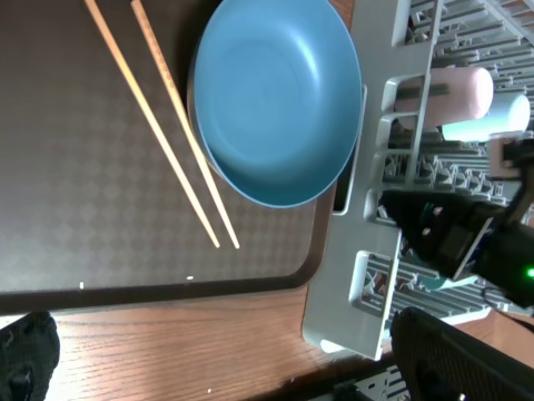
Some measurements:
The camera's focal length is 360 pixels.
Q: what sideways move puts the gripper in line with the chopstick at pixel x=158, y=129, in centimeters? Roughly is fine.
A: That's 5 cm left.
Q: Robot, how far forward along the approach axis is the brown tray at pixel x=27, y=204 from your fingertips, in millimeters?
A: Around 168 mm to go.
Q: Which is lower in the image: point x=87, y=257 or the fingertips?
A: The fingertips are lower in the image.
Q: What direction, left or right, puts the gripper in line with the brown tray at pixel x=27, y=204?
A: From what I can see, left.
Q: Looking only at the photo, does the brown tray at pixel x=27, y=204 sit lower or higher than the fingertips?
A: In the photo, the brown tray at pixel x=27, y=204 appears higher than the fingertips.
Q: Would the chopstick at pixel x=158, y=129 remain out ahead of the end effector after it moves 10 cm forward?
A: Yes.
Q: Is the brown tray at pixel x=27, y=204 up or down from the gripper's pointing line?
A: Move down.
